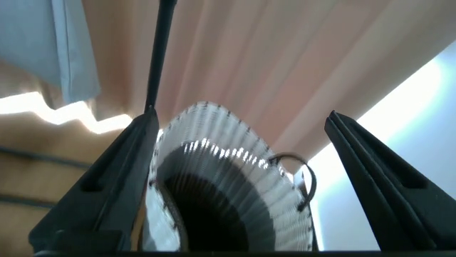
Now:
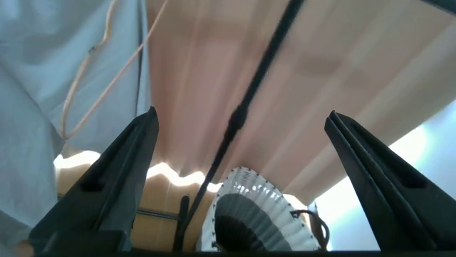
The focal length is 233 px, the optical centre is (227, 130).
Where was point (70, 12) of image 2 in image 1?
out of view
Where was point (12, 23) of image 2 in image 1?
out of view
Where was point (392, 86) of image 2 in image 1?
out of view
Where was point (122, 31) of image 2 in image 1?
out of view
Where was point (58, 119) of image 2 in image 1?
out of view
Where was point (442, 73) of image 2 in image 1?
out of view
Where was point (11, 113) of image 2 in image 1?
out of view
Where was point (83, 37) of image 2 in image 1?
out of view
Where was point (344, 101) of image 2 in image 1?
[346, 15]
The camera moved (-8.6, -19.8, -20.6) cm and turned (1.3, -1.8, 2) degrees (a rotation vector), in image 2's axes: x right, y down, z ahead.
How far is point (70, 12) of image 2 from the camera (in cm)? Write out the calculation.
In image 1: out of view, so can't triangulate
Depth ≈ 35.8 cm
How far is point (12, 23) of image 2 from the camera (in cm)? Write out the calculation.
In image 1: out of view, so can't triangulate
Depth ≈ 31.5 cm
